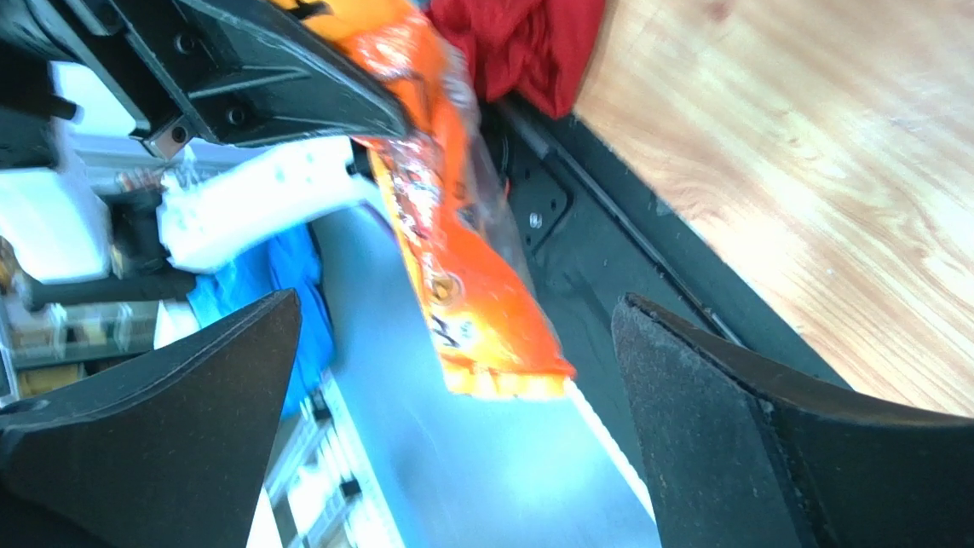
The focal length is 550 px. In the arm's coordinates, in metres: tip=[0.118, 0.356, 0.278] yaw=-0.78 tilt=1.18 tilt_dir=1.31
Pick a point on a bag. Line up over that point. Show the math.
Bag: at (441, 216)
Where the gripper would land: (808, 279)
Offset right in the image ≈ -0.024 m
Offset up in the image ≈ 0.026 m
Image right, in the arm's axes = (cos(yaw), sin(yaw)) = (cos(-0.78), sin(-0.78)) = (0.711, -0.703)
Image up, in the arm's axes = (-sin(yaw), cos(yaw)) = (0.703, 0.711)
Move = offset right × image right + offset up × image up = -0.024 × (0.711, -0.703) + 0.026 × (0.703, 0.711) = (0.001, 0.035) m
Target = tip + move = (0.118, 0.356) + (0.001, 0.035) = (0.119, 0.391) m
Length of the move = √(0.001² + 0.035²) = 0.035 m
Lined up before the move (within 0.02 m)? 0.035 ≥ 0.02, so no
